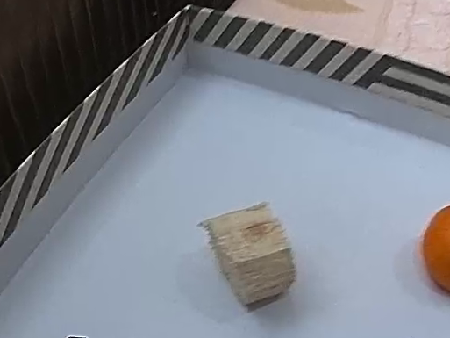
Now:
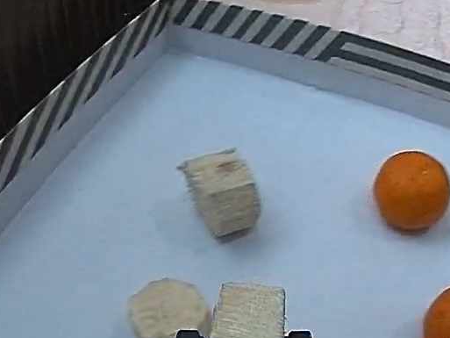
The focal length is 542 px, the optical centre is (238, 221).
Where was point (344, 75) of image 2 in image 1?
[387, 103]
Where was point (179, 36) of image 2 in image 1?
[201, 55]
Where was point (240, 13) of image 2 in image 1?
[269, 31]
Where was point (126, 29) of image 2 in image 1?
[141, 50]
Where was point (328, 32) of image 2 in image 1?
[369, 56]
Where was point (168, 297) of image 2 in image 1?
out of view
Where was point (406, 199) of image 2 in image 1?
out of view
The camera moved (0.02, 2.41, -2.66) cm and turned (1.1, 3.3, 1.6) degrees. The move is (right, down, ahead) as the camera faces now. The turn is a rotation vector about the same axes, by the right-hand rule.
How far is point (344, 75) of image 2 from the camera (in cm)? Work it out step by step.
Match in image 1: (387, 103)
Lens distortion: too large to triangulate
Depth: about 26.6 cm
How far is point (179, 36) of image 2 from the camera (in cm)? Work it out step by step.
Match in image 1: (201, 55)
Lens distortion: too large to triangulate
Depth: about 28.4 cm
